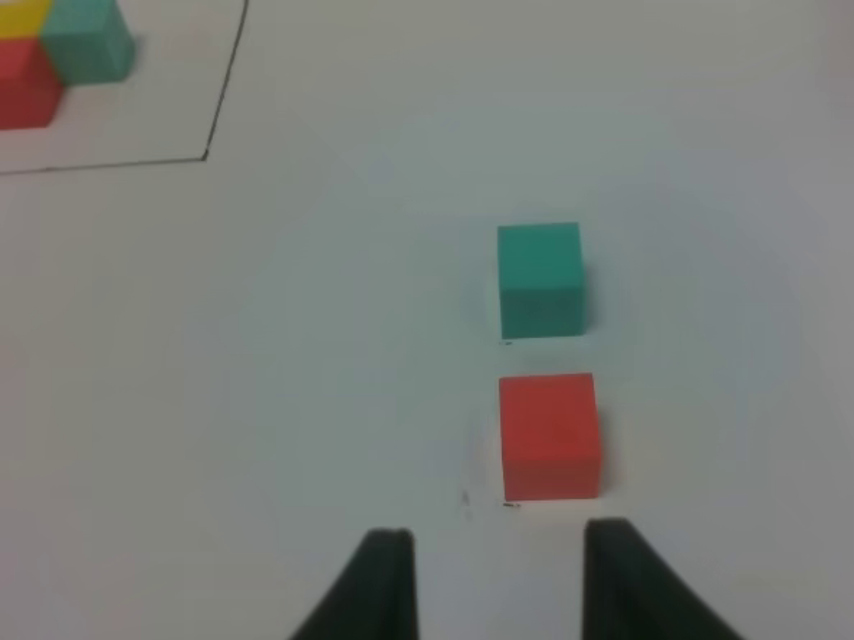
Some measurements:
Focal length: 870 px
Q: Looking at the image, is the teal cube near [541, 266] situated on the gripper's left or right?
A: right
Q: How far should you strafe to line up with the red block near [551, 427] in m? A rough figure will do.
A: right: 0.04 metres
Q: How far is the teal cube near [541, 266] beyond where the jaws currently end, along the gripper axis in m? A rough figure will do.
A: approximately 0.28 metres
